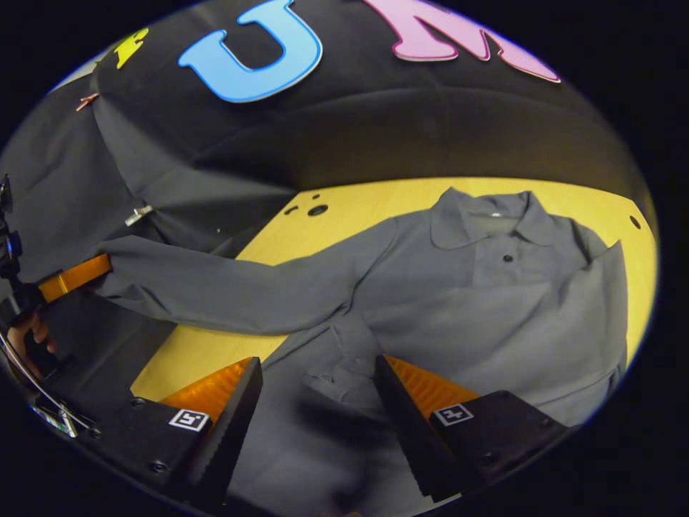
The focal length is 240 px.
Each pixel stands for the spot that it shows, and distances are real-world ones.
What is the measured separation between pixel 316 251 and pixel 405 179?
12.12 inches

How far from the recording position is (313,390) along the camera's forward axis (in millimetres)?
213

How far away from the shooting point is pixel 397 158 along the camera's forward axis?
472 mm

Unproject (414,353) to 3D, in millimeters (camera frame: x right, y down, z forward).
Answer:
(78, 112, 219)

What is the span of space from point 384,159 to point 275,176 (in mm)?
310

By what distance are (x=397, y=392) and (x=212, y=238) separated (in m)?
0.757

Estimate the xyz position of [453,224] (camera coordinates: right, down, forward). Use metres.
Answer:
(0.184, -0.065, 0.356)

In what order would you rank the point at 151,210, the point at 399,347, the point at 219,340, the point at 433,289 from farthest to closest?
the point at 151,210 → the point at 219,340 → the point at 433,289 → the point at 399,347

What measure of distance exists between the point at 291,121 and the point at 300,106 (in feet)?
0.162

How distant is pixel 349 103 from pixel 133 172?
679 millimetres

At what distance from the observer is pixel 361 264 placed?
0.345 meters

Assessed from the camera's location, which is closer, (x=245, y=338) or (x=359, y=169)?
(x=245, y=338)

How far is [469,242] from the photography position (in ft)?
1.052

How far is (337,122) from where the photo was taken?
0.406m

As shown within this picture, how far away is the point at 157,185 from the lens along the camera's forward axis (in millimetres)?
528

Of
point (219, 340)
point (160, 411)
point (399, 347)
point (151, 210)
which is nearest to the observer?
point (160, 411)

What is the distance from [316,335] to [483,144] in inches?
20.17

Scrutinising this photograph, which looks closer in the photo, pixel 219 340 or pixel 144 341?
pixel 219 340

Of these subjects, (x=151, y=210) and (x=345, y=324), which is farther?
(x=151, y=210)

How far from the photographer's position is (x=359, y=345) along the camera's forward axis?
0.247 meters

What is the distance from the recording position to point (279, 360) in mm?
255

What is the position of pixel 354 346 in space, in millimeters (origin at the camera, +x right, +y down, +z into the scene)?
(15, 113, 248)

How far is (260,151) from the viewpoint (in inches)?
20.13
